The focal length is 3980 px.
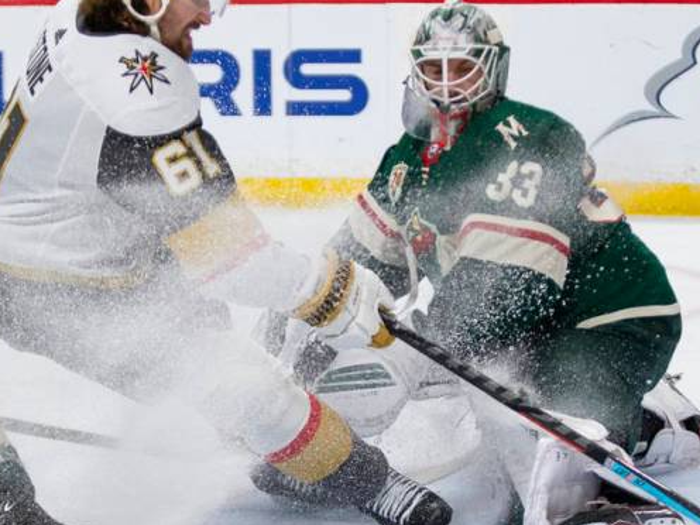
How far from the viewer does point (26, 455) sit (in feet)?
25.0

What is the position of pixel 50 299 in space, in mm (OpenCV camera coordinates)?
(-484, 60, 6426)

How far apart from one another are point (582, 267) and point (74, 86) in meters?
1.20

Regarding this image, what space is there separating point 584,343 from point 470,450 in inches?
12.6

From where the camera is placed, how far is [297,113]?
1615cm

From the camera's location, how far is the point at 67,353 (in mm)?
6535

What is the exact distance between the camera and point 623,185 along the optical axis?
15.8 metres

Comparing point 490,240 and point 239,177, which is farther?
point 239,177

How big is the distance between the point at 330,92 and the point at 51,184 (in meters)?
9.81

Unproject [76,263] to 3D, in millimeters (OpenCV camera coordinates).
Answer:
(-436, 1, 6359)

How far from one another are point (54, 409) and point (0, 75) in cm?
802

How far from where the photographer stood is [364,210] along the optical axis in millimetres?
7454

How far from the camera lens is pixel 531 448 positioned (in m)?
6.77

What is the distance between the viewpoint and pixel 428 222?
7163 millimetres

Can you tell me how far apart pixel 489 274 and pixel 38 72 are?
86 cm

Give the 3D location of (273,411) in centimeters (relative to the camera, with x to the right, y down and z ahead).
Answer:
(-12, 23, 627)

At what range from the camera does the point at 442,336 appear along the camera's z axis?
685 cm

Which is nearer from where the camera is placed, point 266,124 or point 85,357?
point 85,357

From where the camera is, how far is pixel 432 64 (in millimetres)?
6808

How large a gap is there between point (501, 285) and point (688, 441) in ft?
4.38

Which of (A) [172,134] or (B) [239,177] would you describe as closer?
(A) [172,134]
